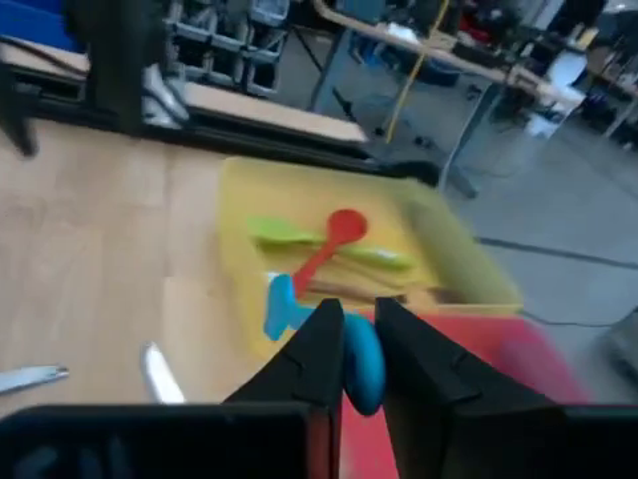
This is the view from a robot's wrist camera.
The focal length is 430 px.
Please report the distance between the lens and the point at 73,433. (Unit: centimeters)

Approx. 3.5 cm.

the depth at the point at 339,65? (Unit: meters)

Approx. 2.376 m.

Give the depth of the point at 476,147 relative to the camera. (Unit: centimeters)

Approx. 339.5 cm.

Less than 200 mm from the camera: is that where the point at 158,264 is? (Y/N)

N.

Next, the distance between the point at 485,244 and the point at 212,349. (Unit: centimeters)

Approx. 228.9 cm.

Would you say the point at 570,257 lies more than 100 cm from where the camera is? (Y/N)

Y.

